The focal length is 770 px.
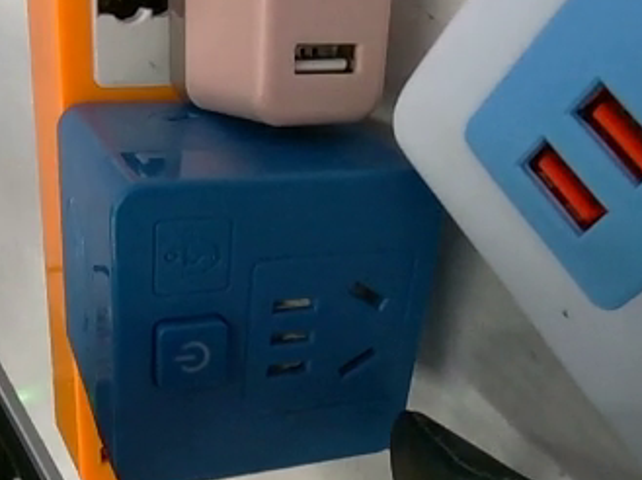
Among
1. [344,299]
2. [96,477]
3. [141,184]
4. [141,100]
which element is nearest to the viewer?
[141,184]

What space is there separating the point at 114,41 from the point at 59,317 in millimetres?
67

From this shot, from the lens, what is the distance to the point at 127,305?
12.1 centimetres

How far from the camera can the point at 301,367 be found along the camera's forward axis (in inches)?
5.44

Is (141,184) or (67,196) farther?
(67,196)

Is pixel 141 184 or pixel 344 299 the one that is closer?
pixel 141 184

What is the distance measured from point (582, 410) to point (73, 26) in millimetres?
124

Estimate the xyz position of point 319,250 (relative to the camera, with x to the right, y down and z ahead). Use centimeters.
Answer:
(-0.1, 0.2, 13.2)

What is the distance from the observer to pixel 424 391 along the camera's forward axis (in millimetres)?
175

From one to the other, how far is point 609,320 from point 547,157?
0.078ft

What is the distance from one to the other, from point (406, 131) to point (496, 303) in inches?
1.84

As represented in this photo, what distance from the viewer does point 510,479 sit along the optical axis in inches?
4.15

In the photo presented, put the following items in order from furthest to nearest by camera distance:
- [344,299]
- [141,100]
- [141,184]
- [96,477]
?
[96,477] > [141,100] > [344,299] > [141,184]

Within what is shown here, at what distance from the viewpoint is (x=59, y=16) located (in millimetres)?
153

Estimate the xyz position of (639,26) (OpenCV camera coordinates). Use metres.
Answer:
(0.037, -0.025, 0.099)

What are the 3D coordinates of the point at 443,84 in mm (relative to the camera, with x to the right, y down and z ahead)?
(18, -23, 121)

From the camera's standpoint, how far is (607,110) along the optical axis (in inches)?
4.15

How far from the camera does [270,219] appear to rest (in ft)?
0.415

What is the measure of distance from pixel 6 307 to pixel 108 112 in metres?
0.256

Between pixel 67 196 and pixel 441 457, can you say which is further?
pixel 67 196

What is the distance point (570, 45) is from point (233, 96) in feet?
0.188

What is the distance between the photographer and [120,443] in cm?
12.9

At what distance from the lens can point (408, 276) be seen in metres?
0.141
